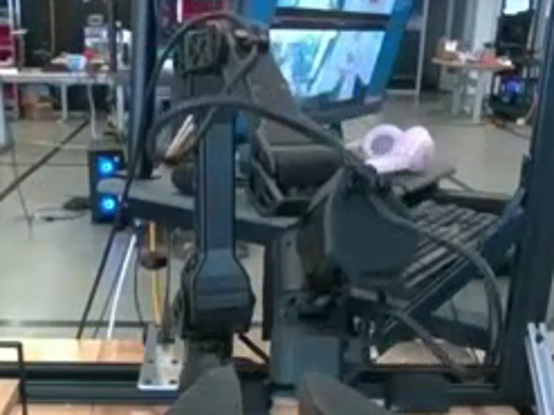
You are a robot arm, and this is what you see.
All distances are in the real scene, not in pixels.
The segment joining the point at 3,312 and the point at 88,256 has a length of 57 centimetres.
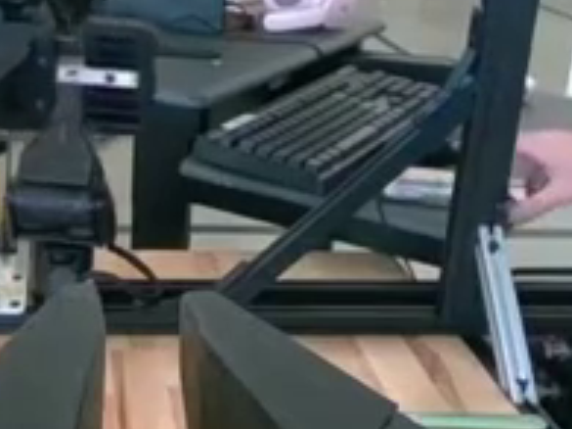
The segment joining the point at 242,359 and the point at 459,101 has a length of 68 centimetres.
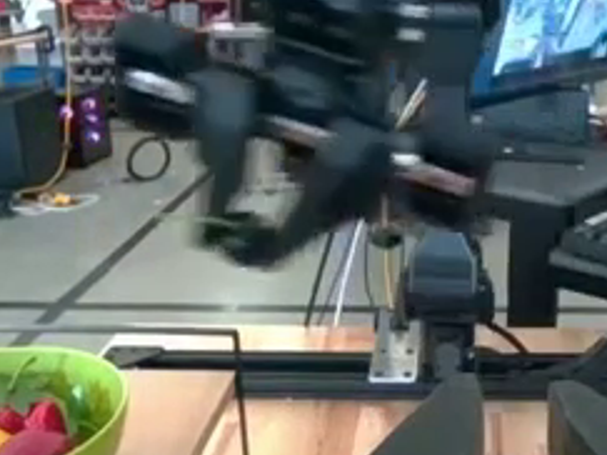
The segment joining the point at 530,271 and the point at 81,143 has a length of 359 centimetres.
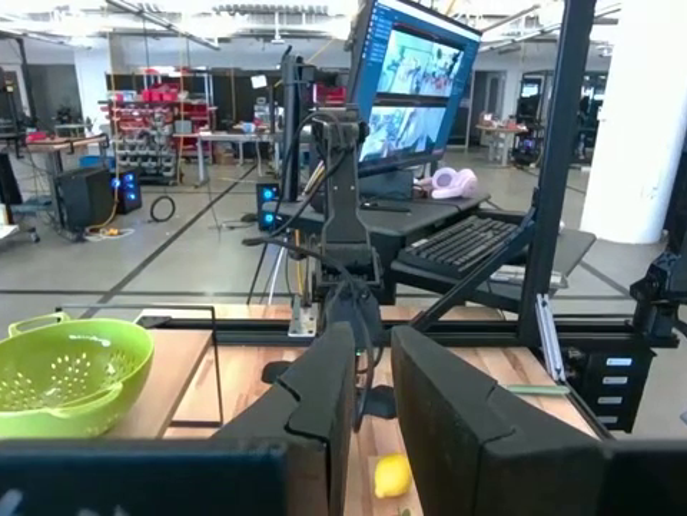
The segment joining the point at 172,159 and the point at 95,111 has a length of 89 centimetres.
